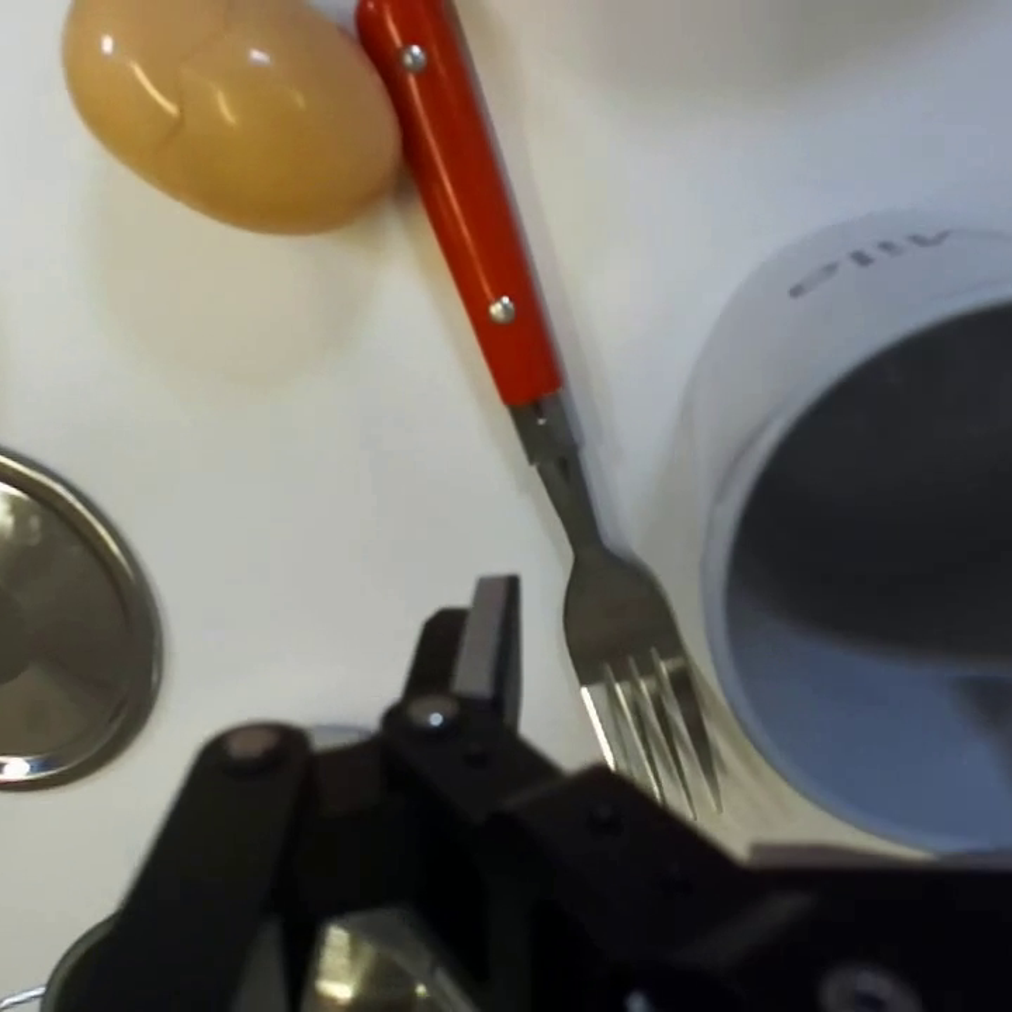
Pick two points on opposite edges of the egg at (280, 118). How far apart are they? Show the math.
Actual size ≈ 5.6 cm
Edges: (80, 118), (395, 118)
Apparent size = 395 − 80 = 315 px
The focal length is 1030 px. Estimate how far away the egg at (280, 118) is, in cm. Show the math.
Depth = focal length × actual size / apparent size = 1030 × 5.6 / 315 = 18.3 cm
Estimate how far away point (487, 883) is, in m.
0.104
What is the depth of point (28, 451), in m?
0.249
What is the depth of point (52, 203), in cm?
22.7
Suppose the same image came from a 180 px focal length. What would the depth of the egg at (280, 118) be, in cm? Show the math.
Depth = focal length × actual size / apparent size = 180 × 5.6 / 315 = 3.2 cm
